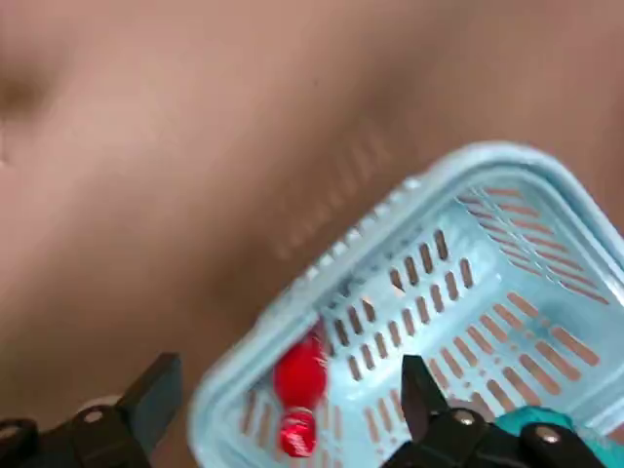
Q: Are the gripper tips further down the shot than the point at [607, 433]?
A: no
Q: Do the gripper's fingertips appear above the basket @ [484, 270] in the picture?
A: no
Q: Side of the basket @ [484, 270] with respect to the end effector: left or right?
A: right
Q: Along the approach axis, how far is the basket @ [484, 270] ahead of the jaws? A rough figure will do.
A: 27 cm
